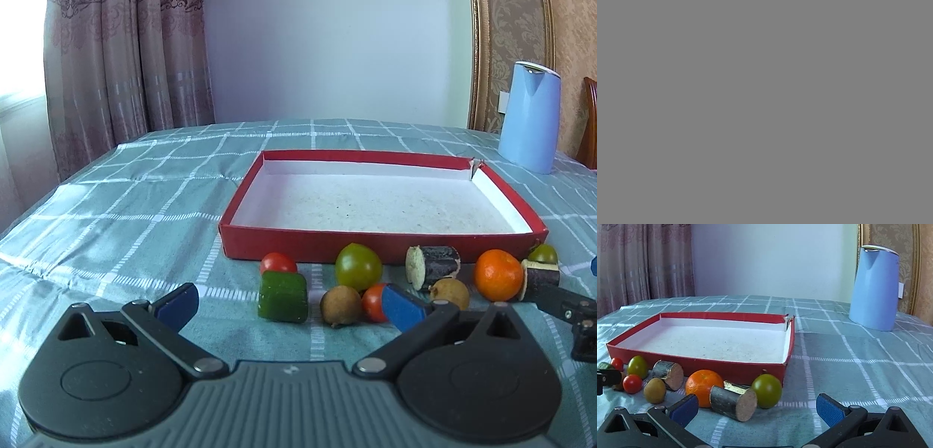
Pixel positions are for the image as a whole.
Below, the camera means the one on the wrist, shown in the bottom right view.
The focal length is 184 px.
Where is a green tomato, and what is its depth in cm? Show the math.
Position in the image: (767, 390)
Edge pixels: (761, 374), (774, 405)
Size in pixels = √((774 - 761)² + (405 - 374)²) = 34 px
Physical size ≈ 3.5 cm
Distance = focal length × physical size / size in pixels = 184 × 3.5 / 34 = 18.9 cm
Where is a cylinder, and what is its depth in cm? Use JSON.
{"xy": [734, 402], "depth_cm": 15.6}
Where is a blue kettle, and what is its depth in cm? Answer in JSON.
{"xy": [874, 288], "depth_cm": 39.4}
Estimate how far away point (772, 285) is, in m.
1.19
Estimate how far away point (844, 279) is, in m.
0.98
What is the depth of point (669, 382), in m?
0.20
